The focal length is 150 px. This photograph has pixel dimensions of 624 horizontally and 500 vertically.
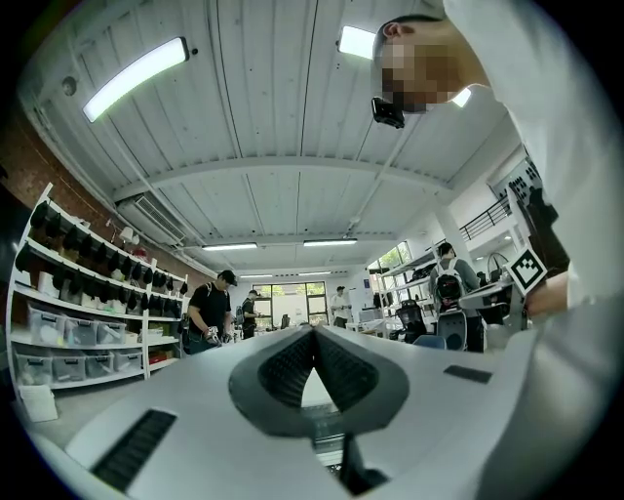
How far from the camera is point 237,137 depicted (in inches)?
52.83

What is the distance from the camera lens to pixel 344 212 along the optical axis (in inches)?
115.37

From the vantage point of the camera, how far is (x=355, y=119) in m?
1.28

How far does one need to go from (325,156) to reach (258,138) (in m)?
0.87

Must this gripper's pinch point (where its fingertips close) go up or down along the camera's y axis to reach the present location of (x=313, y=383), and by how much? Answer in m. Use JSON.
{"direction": "down", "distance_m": 0.442}

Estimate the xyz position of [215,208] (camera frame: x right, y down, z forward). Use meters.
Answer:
(-1.784, -0.802, 2.391)

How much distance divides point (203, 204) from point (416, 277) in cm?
442.3

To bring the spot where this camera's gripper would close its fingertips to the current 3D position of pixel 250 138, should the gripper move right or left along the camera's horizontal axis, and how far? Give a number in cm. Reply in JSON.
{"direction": "left", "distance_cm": 72.9}

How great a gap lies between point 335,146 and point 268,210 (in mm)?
1631

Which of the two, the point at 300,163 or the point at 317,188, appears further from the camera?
the point at 317,188

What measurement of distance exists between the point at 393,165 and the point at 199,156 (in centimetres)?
274.0

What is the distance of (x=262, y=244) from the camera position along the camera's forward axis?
339.8cm

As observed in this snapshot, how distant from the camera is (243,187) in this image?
2073mm

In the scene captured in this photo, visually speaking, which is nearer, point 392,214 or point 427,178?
point 427,178

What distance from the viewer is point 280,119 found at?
1.25 meters

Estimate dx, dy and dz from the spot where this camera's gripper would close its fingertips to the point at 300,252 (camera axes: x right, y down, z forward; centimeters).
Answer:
(-35.5, -2.4, 445.5)

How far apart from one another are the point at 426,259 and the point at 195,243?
547.2 cm

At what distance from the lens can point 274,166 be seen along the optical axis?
160.5cm

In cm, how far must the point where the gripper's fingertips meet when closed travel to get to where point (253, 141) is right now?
202.0

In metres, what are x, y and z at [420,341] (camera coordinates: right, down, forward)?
(0.978, 0.808, 1.017)

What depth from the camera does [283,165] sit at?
1613 mm

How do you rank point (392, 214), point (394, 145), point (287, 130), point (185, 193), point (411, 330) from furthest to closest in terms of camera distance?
1. point (392, 214)
2. point (411, 330)
3. point (185, 193)
4. point (394, 145)
5. point (287, 130)

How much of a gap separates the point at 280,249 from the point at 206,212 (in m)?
2.23

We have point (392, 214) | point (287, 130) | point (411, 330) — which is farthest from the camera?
point (392, 214)

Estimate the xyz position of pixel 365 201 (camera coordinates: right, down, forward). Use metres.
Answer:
(0.973, -0.912, 2.516)

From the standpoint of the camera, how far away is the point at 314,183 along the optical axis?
215.9cm
